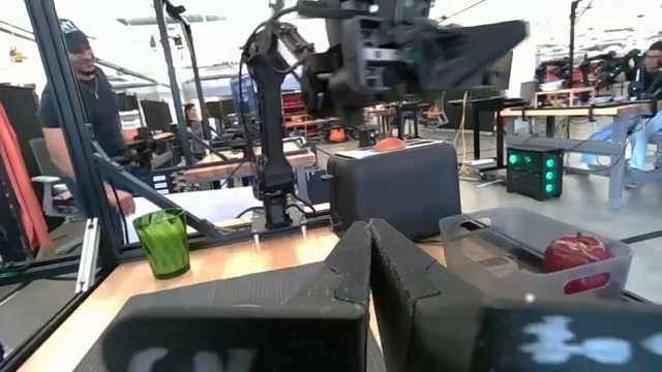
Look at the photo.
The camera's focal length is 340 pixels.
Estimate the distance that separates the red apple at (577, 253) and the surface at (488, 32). The red apple at (577, 253) and the surface at (488, 32) sit about 0.269 m from each other.
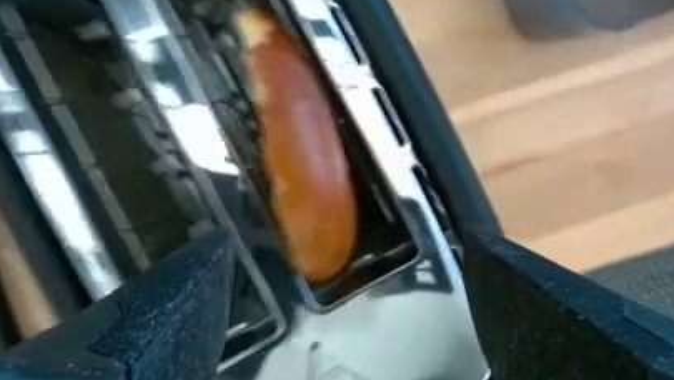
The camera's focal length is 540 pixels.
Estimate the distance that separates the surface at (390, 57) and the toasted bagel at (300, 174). The surface at (390, 57) and the toasted bagel at (300, 174) sit about 0.044 m from each other.
